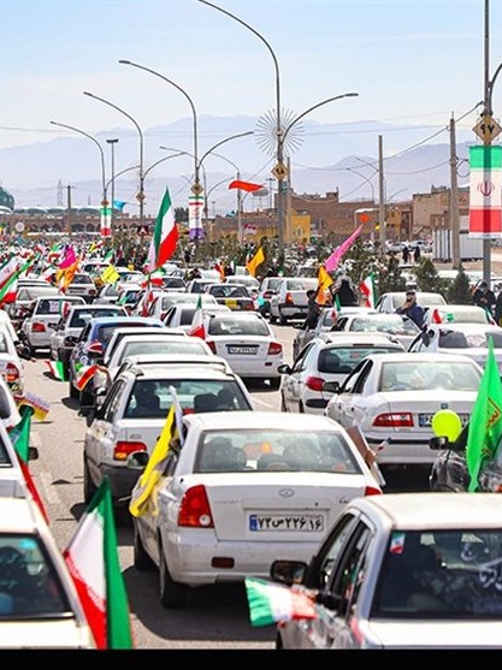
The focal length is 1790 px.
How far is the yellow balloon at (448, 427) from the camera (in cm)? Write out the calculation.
Edges: (447, 409), (447, 441)
True size ≈ 26.3 cm
Apparent size = 441 − 409 = 32 px
Distance = focal length × true size / apparent size = 1790 × 26.3 / 32 = 1471.2 cm
